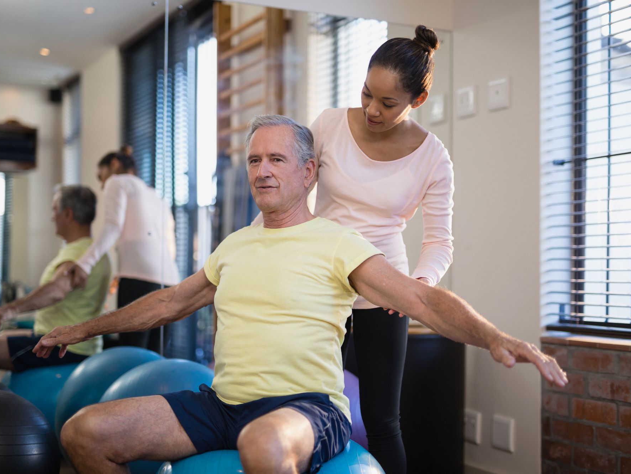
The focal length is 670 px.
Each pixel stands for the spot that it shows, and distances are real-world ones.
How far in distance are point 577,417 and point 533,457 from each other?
264 millimetres

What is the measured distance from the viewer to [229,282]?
66.8 inches

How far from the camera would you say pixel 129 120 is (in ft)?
12.0

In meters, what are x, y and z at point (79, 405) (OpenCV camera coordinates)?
(-0.90, 0.64, 2.52)

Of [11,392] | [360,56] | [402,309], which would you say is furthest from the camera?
[360,56]

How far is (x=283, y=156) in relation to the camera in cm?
172

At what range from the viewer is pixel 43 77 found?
11.1ft

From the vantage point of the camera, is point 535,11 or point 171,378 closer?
point 171,378

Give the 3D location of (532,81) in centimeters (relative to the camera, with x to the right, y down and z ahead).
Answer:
(84, -61, 260)

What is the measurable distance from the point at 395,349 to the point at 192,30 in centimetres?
230

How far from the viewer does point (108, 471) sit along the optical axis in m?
1.55

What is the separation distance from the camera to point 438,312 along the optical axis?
147cm

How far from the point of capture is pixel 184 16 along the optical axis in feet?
10.3

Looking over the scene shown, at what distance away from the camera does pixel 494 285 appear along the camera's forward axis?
9.03 ft

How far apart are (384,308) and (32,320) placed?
260 cm

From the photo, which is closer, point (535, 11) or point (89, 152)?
point (535, 11)

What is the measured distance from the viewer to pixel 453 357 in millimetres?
2755

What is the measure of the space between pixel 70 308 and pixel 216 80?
1515 millimetres

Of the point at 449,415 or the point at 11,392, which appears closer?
the point at 11,392

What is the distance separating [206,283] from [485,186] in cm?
143

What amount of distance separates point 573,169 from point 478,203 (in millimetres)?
402

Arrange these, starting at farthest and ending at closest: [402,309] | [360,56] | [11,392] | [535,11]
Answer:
[360,56]
[535,11]
[11,392]
[402,309]

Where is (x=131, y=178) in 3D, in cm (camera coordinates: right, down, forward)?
(-96, -30, 345)
